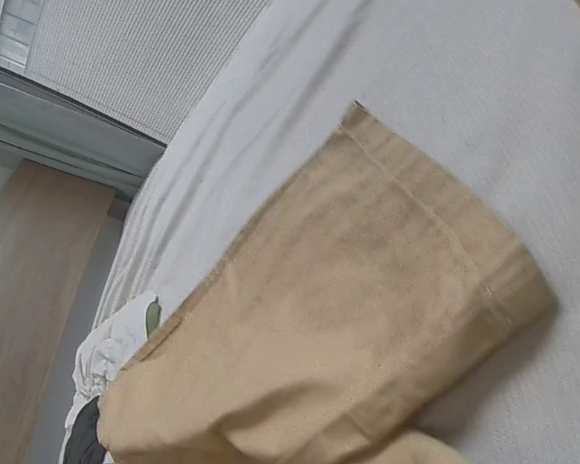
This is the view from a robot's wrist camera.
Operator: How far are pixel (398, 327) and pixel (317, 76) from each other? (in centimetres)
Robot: about 32.2 cm
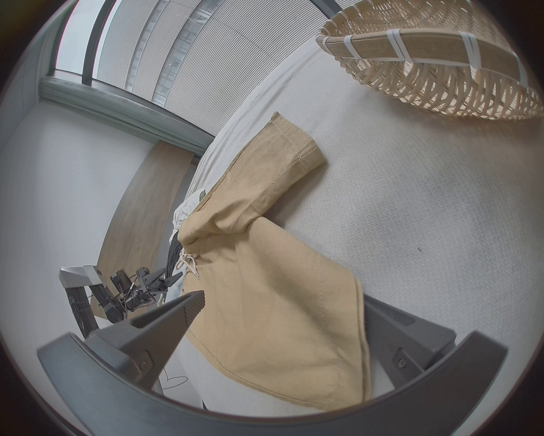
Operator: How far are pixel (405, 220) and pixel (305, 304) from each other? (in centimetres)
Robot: about 8.4 cm
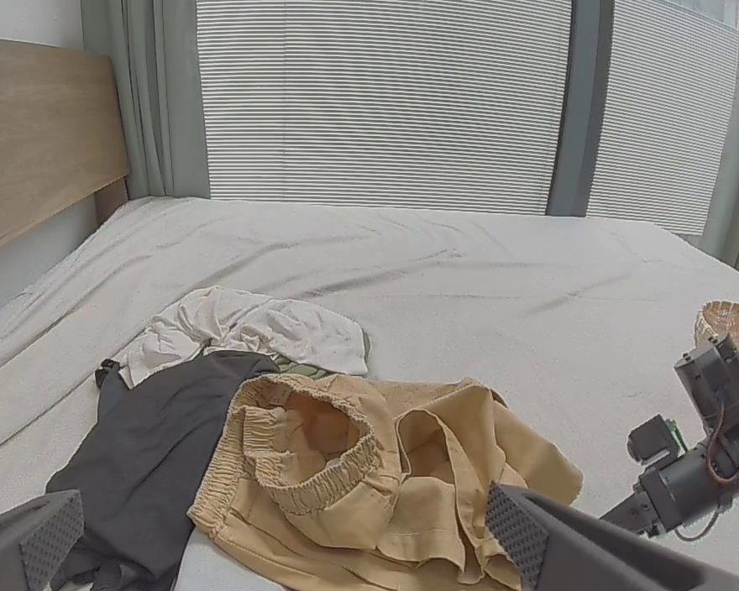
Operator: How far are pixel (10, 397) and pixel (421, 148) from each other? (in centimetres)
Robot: about 139.8 cm
